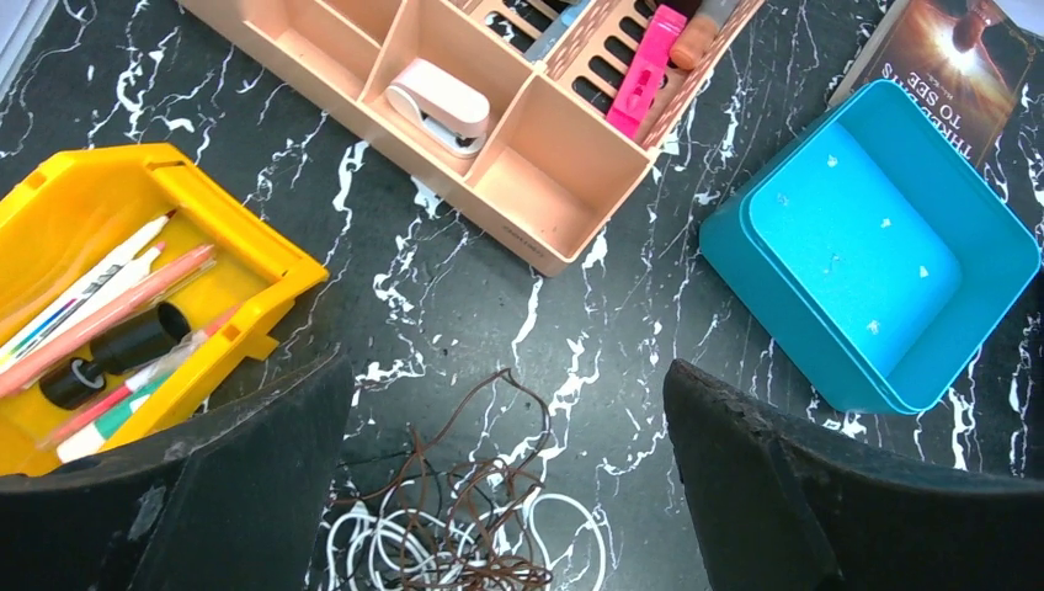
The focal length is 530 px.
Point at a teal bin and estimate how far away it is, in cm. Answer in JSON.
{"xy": [872, 251], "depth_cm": 42.4}
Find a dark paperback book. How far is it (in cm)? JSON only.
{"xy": [947, 46], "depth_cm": 47.1}
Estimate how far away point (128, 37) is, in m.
0.340
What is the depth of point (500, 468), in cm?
33.6
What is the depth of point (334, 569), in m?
0.307
